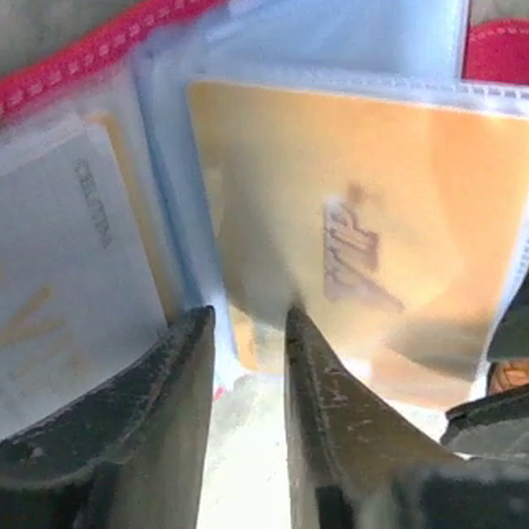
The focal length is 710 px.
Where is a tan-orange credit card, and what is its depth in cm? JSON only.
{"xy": [373, 191], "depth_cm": 11.3}
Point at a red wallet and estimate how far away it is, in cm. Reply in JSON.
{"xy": [521, 53], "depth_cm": 16.7}
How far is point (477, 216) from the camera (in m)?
0.11
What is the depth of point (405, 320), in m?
0.14
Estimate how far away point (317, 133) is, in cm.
10.8
